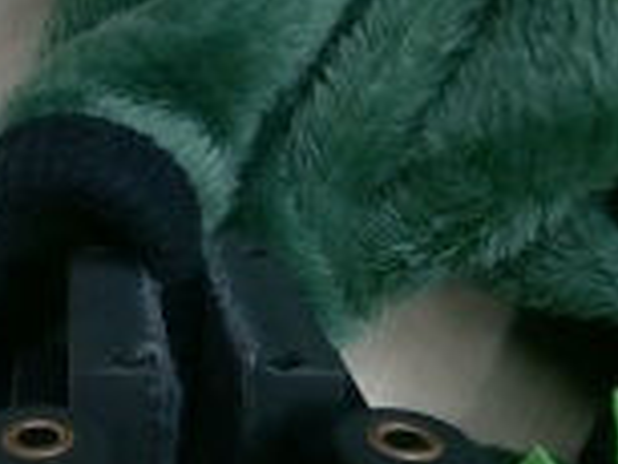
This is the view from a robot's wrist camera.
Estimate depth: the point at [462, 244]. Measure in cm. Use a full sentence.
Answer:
In this image, the depth of the point at [462, 244] is roughly 10.7 centimetres.
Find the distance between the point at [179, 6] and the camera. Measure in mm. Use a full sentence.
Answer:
In this image, the depth of the point at [179, 6] is roughly 88 millimetres.
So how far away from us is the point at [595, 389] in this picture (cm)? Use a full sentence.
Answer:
The point at [595, 389] is at a depth of 15.1 centimetres.
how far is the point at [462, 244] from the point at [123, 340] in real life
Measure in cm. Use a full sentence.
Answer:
From the point at [123, 340] to the point at [462, 244] it is 4.6 centimetres.
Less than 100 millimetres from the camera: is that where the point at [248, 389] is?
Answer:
yep
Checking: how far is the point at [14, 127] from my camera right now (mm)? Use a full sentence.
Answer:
The point at [14, 127] has a depth from the camera of 84 millimetres.
